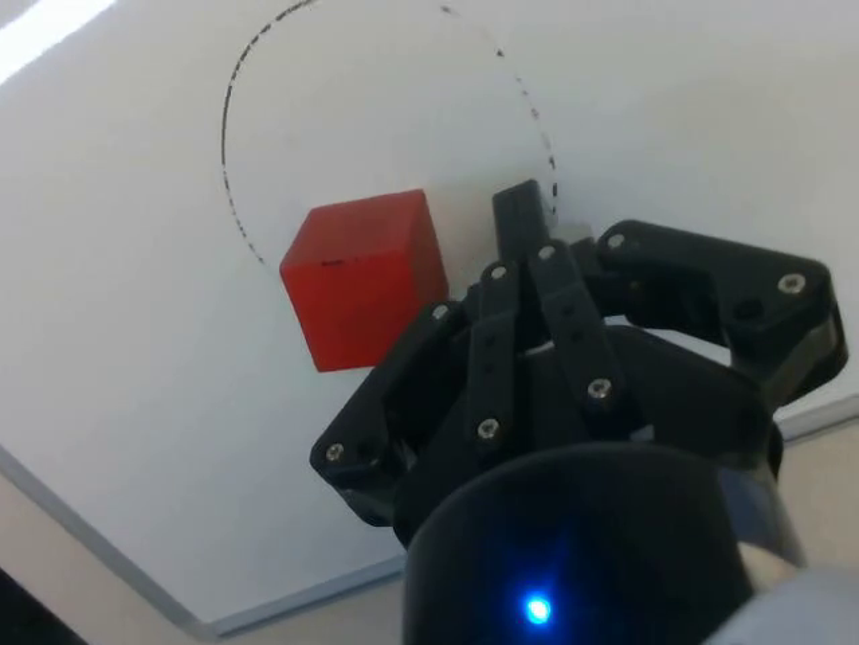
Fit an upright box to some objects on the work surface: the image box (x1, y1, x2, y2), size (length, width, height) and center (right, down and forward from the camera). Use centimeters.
- red cube: [281, 191, 448, 372], [4.9, 4.6, 5.4], [-2.2, -1.9, 31.7] cm

